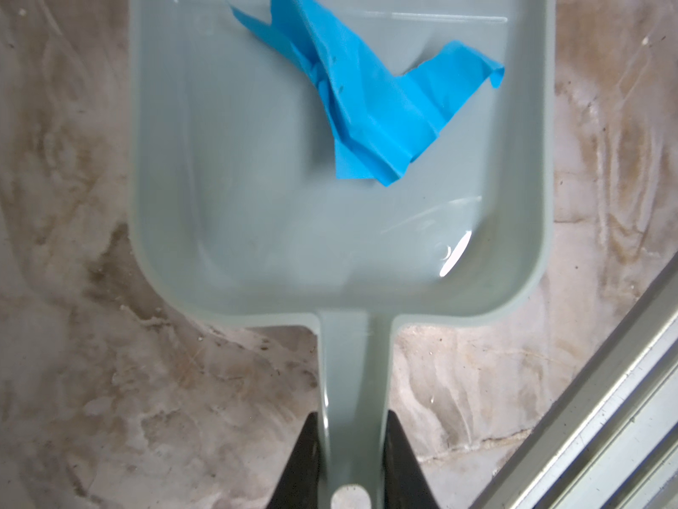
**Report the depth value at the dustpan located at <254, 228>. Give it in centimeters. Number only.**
10.3

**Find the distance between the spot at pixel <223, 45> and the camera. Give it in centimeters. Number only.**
10.2

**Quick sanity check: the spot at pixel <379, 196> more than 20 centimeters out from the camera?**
No

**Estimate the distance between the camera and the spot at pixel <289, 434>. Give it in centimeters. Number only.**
12.5

